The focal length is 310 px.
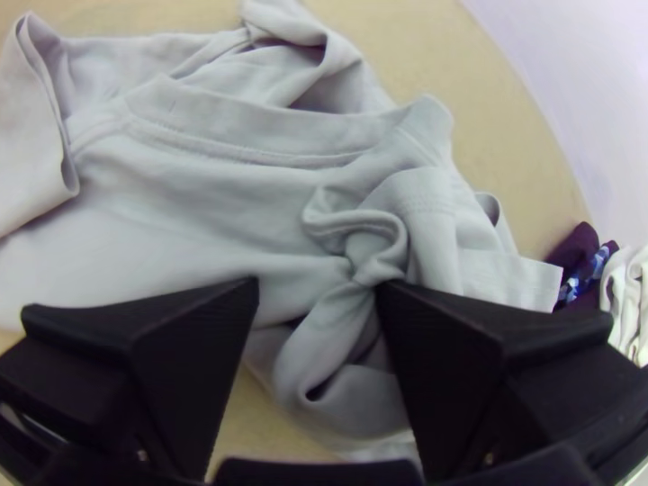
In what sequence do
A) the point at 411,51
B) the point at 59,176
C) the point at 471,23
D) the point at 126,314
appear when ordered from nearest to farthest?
the point at 126,314 → the point at 59,176 → the point at 411,51 → the point at 471,23

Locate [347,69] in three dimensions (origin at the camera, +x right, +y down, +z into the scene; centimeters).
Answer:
(1.1, -8.0, 12.8)

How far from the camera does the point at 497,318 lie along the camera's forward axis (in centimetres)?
5.6

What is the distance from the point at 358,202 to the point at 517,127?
28.9cm

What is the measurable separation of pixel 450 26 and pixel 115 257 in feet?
1.172

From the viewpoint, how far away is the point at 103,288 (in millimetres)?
103

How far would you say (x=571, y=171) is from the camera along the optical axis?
35.9 centimetres

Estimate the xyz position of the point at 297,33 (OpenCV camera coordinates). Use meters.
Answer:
(-0.013, -0.104, 0.129)

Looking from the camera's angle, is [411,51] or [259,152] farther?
[411,51]

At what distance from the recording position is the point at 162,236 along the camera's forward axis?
111mm

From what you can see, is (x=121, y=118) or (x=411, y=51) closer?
(x=121, y=118)

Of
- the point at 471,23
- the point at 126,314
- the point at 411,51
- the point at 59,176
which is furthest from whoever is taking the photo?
the point at 471,23

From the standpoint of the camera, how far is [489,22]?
1.147ft

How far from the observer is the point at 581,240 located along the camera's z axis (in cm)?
27.3

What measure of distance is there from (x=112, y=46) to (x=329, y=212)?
0.503 ft

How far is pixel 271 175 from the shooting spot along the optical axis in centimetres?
11.2

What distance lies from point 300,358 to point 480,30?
0.406 meters

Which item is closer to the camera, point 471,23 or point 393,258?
point 393,258

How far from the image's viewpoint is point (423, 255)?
9.8 centimetres

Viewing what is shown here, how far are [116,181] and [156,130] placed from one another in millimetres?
27

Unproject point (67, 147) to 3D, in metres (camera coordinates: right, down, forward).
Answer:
(-0.111, -0.037, 0.095)

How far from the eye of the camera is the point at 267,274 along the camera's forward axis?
0.362 ft

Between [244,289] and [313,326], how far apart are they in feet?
0.090
